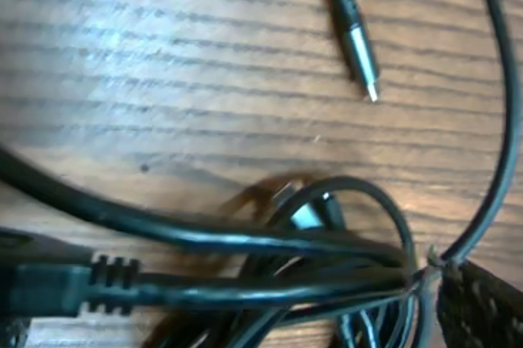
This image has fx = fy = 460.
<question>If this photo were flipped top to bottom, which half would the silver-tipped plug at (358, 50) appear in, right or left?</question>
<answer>right</answer>
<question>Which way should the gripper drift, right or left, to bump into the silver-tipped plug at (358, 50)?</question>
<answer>right</answer>
